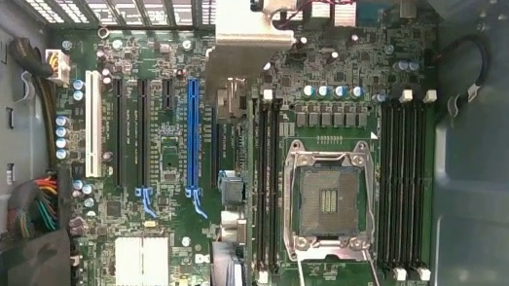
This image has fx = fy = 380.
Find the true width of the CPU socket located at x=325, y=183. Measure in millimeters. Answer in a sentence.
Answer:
The true width of the CPU socket located at x=325, y=183 is 77 mm.
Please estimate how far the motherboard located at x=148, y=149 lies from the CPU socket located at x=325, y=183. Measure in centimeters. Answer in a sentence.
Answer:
The 3D distance between the motherboard located at x=148, y=149 and the CPU socket located at x=325, y=183 comes to 15.2 cm.
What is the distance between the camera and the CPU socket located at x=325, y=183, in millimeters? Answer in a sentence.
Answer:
Along the camera's viewing axis, the CPU socket located at x=325, y=183 is 324 mm out.
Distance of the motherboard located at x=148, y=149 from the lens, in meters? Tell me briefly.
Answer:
The depth of the motherboard located at x=148, y=149 is 0.323 m.
